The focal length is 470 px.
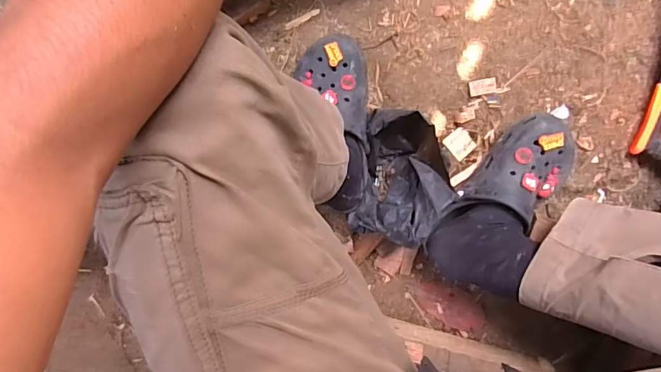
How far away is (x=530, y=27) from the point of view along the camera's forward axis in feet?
2.180

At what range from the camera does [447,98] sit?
0.685 m

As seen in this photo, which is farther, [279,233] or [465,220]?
[465,220]

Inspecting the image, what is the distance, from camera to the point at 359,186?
68.1 cm

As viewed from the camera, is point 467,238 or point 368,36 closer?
point 467,238

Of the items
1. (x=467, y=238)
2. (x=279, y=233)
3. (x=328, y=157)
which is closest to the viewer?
(x=279, y=233)

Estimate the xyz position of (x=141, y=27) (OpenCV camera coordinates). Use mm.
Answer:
(-71, -60, 170)

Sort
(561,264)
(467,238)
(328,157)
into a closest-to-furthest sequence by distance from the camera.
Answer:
(328,157), (561,264), (467,238)

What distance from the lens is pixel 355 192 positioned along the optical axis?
0.681 meters

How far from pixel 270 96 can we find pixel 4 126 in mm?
136

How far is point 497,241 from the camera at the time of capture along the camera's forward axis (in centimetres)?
60.1

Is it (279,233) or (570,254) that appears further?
(570,254)

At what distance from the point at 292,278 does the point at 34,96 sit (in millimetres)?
185

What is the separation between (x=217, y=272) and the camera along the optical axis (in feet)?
0.844

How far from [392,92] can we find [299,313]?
46.1cm

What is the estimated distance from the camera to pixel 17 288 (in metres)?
0.128

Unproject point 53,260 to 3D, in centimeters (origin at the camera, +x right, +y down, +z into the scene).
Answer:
(-8.5, 2.3, 14.1)

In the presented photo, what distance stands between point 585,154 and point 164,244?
63.0 centimetres

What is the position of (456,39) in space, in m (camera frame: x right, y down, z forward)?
(0.180, -0.212, 0.674)

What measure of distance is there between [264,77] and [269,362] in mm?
169

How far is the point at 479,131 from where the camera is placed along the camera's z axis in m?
0.690

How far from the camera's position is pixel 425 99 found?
68.8 centimetres

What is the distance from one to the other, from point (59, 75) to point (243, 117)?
0.105 m
